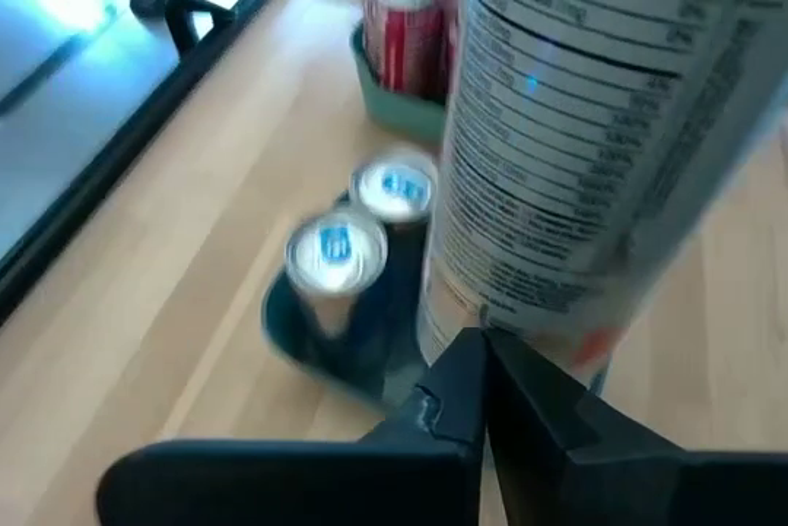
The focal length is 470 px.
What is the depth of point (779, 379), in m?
0.385
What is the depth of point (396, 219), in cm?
25.5
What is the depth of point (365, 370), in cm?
33.5
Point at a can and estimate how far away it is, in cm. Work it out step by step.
Position in the image: (402, 37)
Opposite edges: (365, 48), (439, 48)
Apparent size = 439 - 365 = 74 px
Actual size ≈ 6.6 cm
Depth = focal length · actual size / apparent size = 470 · 6.6 / 74 = 41.9 cm
